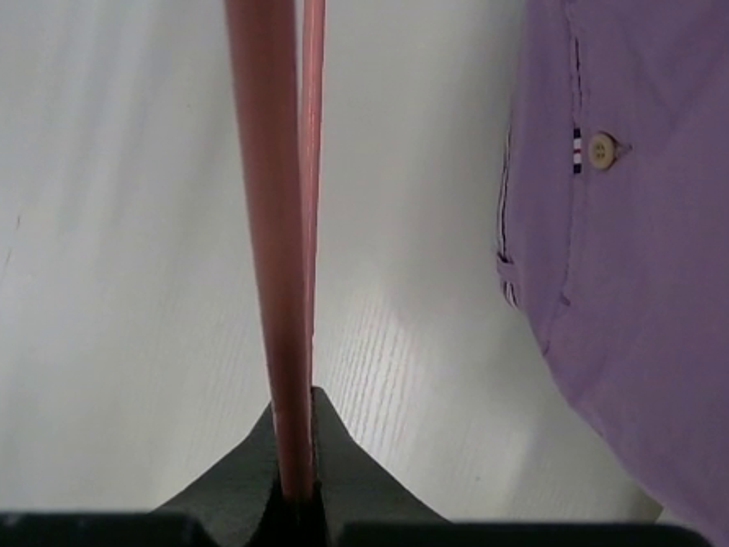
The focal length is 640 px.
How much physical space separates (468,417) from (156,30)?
12.66 inches

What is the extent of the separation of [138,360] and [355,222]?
178mm

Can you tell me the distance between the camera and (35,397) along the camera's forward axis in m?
0.441

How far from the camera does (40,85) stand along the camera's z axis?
42.7cm

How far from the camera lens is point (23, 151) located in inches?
16.97

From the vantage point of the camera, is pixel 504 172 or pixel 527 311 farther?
pixel 504 172

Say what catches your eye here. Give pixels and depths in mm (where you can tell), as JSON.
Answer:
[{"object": "pink hanger", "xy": [267, 214]}, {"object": "lavender trousers", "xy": [693, 280], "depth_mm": 196}, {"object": "button", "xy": [602, 149], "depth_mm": 282}]

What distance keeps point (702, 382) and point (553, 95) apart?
17.3 cm

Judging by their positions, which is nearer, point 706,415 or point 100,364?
point 706,415

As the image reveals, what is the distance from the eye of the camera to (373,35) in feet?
1.314

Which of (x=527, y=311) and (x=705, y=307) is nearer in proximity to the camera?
(x=705, y=307)

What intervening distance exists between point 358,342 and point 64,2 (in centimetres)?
30.0

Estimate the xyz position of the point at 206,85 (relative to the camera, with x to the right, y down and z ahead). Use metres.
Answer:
(-0.103, -0.121, 0.414)

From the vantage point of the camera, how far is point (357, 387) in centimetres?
41.4

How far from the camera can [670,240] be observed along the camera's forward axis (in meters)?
0.214

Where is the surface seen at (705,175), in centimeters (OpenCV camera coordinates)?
(10.0, -2.8, 19.8)

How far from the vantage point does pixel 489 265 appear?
0.401 metres

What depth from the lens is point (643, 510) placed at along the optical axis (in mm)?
399
